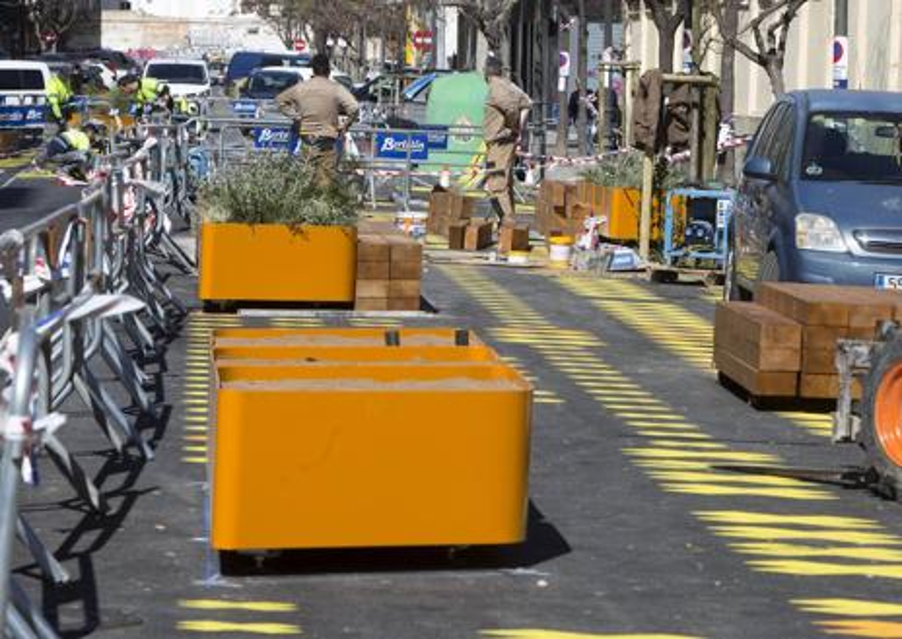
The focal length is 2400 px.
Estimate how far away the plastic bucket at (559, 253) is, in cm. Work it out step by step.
Opposite edges: (560, 235), (560, 267)
Actual size: about 33.0 cm
Size in the image = 267 - 235 = 32 px
Distance = focal length * actual size / size in the image = 2400 * 33.0 / 32 = 2475.0 cm
